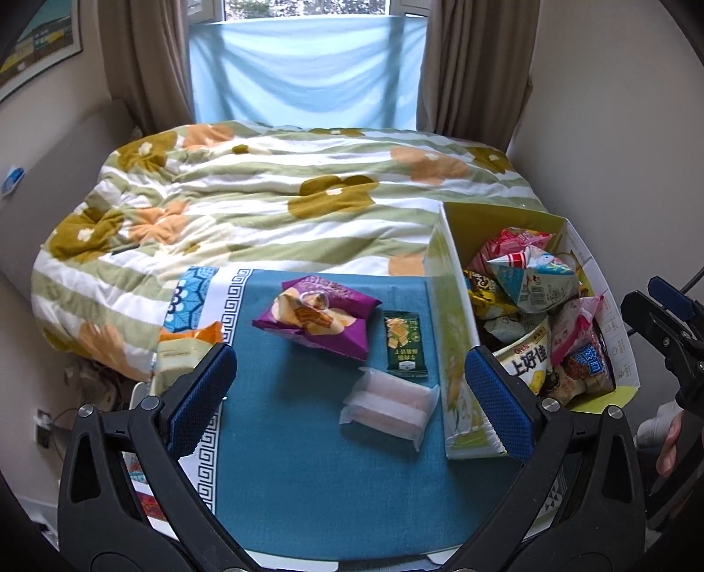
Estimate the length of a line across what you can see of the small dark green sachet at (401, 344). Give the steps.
True size ~ 5.1 cm
Endpoints: (386, 346), (422, 343)
Size in the image = sqrt((422 - 386)**2 + (346 - 343)**2) = 36 px
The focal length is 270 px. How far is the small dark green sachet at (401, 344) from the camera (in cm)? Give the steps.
Distance from the camera = focal length * true size / size in the image = 270 * 5.1 / 36 = 38.2 cm
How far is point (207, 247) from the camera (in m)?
0.736
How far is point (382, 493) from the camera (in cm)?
24.1
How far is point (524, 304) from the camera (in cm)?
29.2
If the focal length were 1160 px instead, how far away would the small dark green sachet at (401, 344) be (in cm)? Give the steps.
Distance from the camera = focal length * true size / size in the image = 1160 * 5.1 / 36 = 164.3 cm
